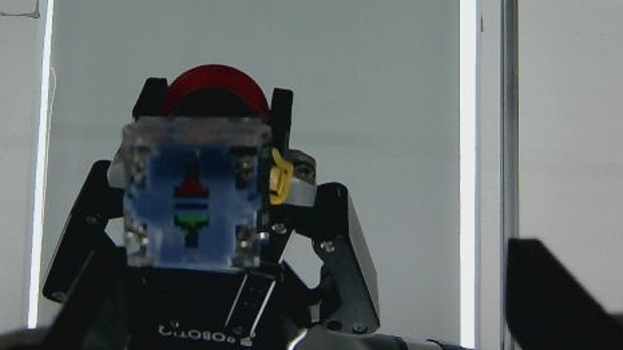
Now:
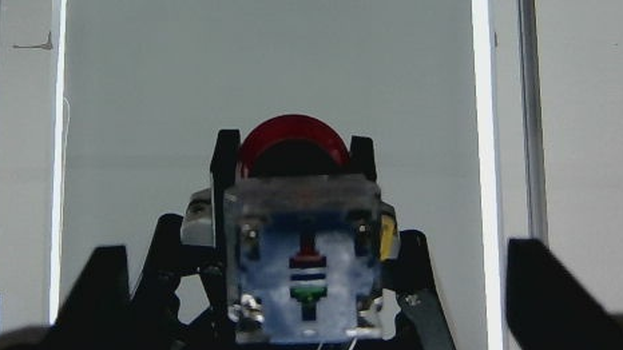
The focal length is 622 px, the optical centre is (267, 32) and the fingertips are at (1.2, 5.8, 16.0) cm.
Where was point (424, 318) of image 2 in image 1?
[339, 265]
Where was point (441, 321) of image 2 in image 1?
[355, 268]
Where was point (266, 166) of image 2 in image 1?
[182, 110]
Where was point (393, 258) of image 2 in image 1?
[309, 206]
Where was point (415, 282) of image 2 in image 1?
[329, 229]
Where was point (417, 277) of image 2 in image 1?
[332, 224]
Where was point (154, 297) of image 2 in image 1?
[83, 237]
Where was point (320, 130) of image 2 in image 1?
[241, 81]
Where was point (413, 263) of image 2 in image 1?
[329, 212]
